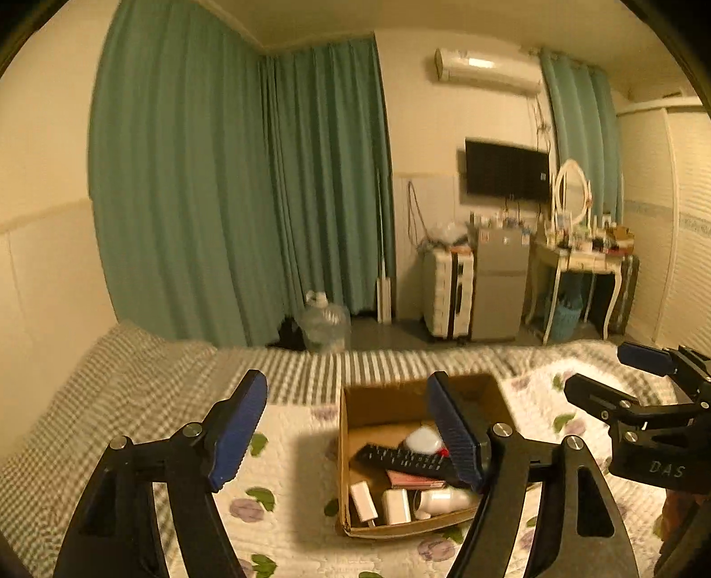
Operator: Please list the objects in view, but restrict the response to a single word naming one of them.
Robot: Curtains
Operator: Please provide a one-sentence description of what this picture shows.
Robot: Black gripper jaws with blue pads extend over a bed holding an open box of assorted items, in a bedroom with green curtains, a wall-mounted screen and a dressing table.
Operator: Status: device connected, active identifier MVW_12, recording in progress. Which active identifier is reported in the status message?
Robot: The reported active identifier is MVW_12.
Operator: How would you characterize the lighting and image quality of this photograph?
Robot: Dim, warm and slightly soft
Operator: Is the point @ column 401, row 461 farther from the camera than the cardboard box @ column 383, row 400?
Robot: No
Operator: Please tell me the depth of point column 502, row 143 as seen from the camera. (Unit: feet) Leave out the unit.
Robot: 5.4
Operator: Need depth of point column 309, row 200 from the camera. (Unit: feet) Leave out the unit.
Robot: 6.9
